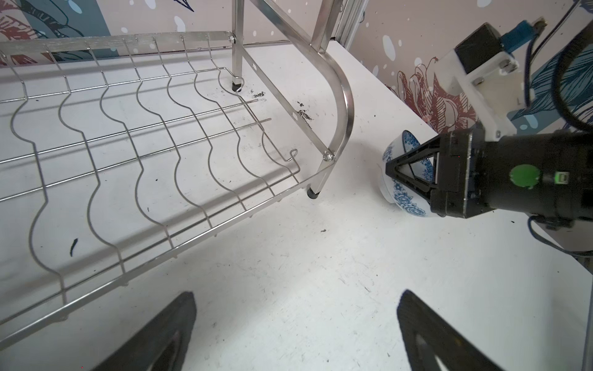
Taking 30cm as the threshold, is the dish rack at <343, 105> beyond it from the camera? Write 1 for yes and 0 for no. 0
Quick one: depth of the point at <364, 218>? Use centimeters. 29.9cm
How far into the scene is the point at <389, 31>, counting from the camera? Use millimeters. 547mm
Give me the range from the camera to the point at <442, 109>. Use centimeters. 51.3cm
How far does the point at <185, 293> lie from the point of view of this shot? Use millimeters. 89mm
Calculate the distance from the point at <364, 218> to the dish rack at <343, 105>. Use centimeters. 16.6cm
